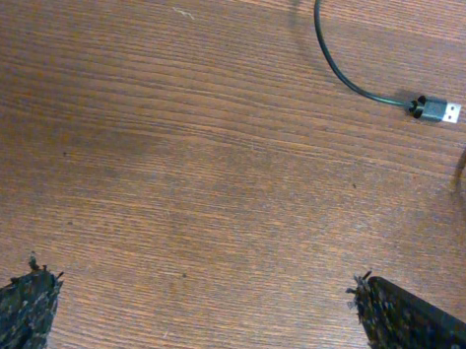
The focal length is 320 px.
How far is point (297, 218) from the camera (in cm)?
19.7
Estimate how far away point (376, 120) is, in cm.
21.4
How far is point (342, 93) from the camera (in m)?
0.22
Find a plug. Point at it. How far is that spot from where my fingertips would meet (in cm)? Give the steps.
Where the fingertips would meet: at (212, 291), depth ≈ 9.5 cm
Plug: at (430, 108), depth ≈ 20.8 cm
Ahead = object depth - fingertip depth = 20.8 - 9.5 = 11.3 cm
Right of the fingertips ≈ 14.2 cm
Down from the fingertips ≈ -7.9 cm
Distance = √(ahead² + right² + down²) = √(11.3² + 14.2² + (-7.9)²) = 19.8 cm
